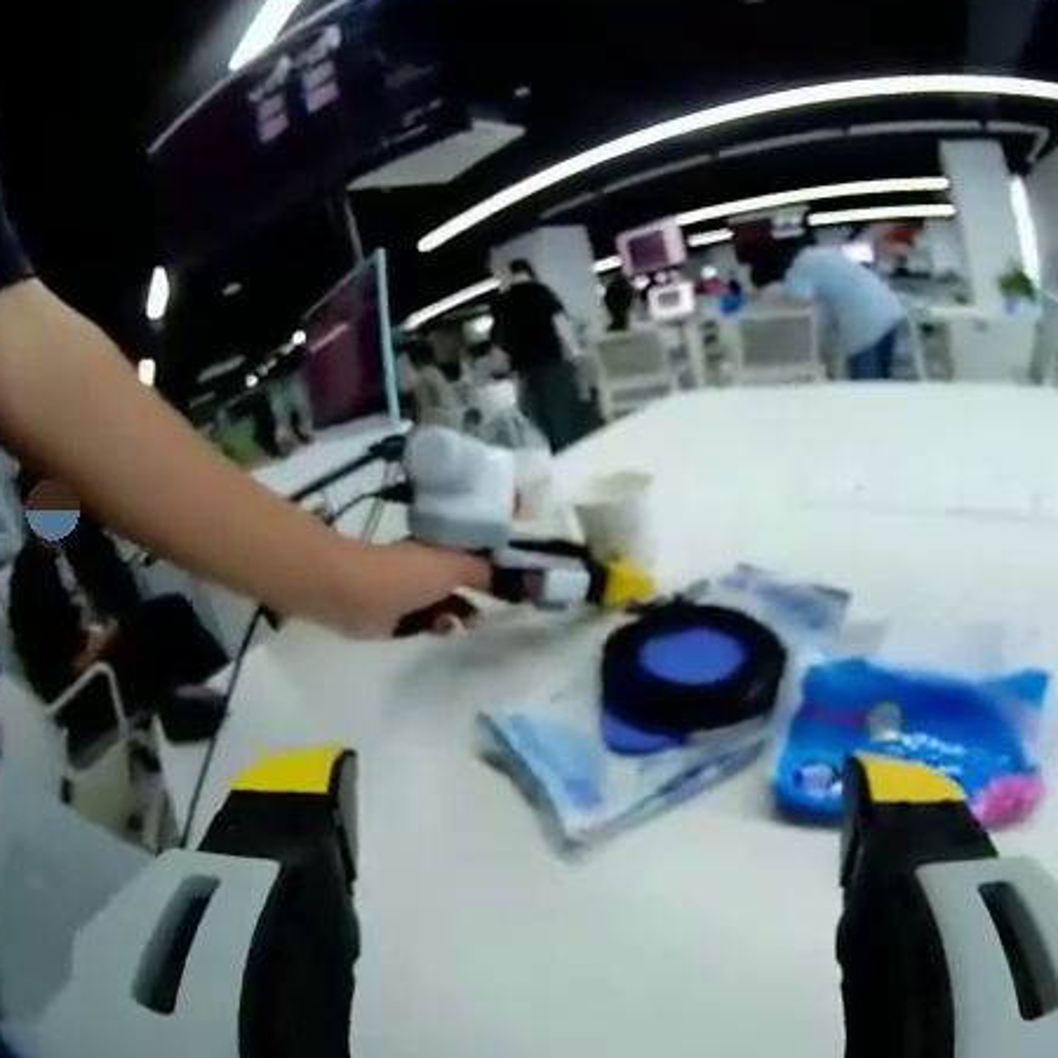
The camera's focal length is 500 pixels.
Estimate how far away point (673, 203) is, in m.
4.518
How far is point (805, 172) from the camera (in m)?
3.966
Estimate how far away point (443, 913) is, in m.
0.174
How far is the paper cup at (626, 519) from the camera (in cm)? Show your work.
Physical size ≈ 5.0 cm
Edges: (582, 522), (650, 518)
Size in pixels = sqrt((650 - 582)^2 + (522 - 518)^2) = 68 px
Distance = focal length * physical size / size in pixels = 500 * 5.0 / 68 = 36.8 cm
